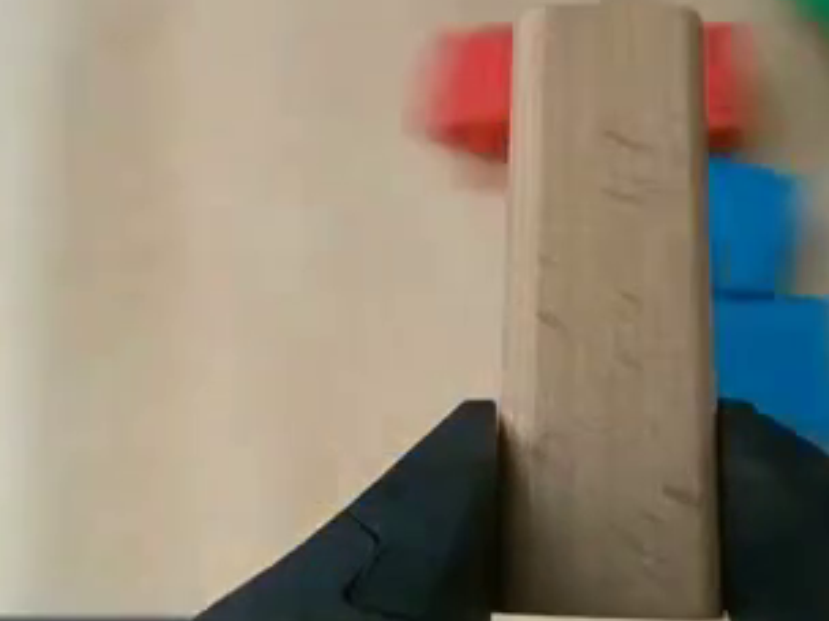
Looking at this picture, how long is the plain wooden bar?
The object referred to as the plain wooden bar is roughly 7.1 cm long.
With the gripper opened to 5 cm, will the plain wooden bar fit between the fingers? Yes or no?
yes
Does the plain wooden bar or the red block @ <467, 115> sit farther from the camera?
Between the plain wooden bar and the red block @ <467, 115>, the one lying at greater depth is the red block.
